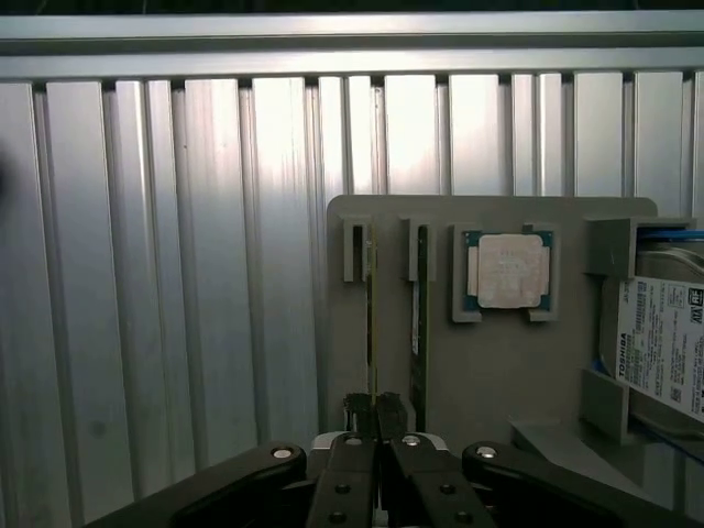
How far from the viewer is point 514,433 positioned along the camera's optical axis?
0.884ft

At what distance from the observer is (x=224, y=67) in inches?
10.13

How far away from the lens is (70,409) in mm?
264

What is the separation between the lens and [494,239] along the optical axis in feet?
0.82

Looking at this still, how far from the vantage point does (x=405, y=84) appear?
26.4cm

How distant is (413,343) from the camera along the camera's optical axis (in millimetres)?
258

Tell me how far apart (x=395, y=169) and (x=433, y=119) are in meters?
0.04

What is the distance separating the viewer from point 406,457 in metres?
0.10

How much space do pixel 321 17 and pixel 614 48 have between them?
18.4 cm

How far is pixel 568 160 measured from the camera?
0.27 meters

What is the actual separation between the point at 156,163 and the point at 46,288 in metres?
0.10

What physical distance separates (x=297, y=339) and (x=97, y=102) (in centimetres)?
18.5

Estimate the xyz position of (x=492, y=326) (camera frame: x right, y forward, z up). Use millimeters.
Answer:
(87, 265, -35)

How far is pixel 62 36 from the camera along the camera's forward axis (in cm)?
24.9

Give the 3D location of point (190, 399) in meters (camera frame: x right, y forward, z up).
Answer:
(-0.099, 0.268, -0.081)

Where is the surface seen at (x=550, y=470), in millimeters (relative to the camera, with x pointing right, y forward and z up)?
(43, 91, -43)

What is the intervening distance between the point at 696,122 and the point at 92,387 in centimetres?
41.6

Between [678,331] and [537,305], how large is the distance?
0.07 meters
